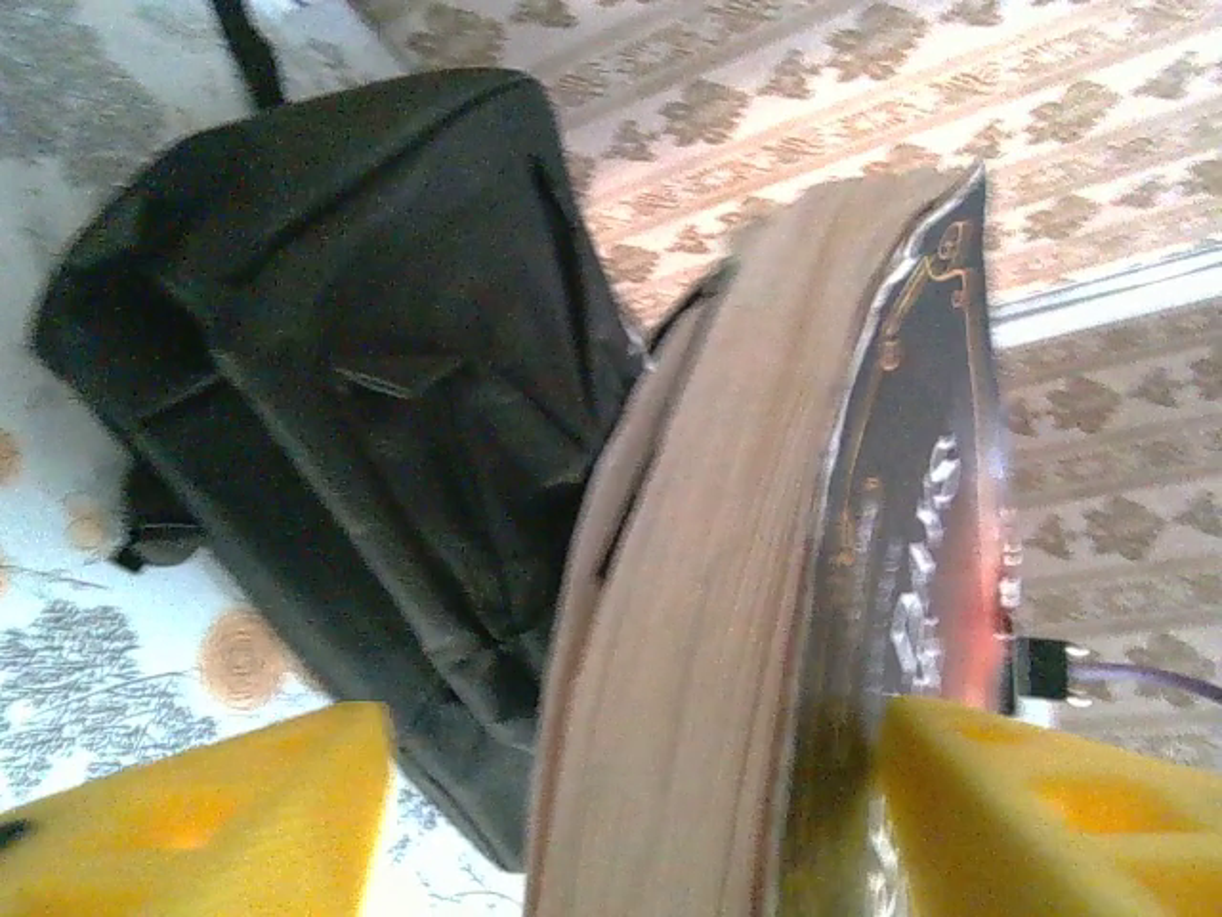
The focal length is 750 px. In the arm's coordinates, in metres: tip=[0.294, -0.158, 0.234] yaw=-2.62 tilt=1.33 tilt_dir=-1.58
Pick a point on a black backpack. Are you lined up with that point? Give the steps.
Black backpack: pixel (340, 325)
Going straight down, the gripper lands: left of the picture
Error right in the picture ~ 0.042 m
Error up in the picture ~ 0.151 m
Picture right, in the arm's axes = (cos(yaw), sin(yaw)) = (cos(-2.62), sin(-2.62)) = (-0.867, -0.498)
Picture up, in the arm's axes = (-sin(yaw), cos(yaw)) = (0.498, -0.867)
Move = error right * picture right + error up * picture up = 0.042 * (-0.867, -0.498) + 0.151 * (0.498, -0.867) = (0.039, -0.152) m
Target = tip + move = (0.294, -0.158) + (0.039, -0.152) = (0.333, -0.310) m
Distance to move = sqrt(0.039**2 + (-0.152)**2) = 0.157 m
Lined up (within 0.02 m)? 0.157 >= 0.02, so no
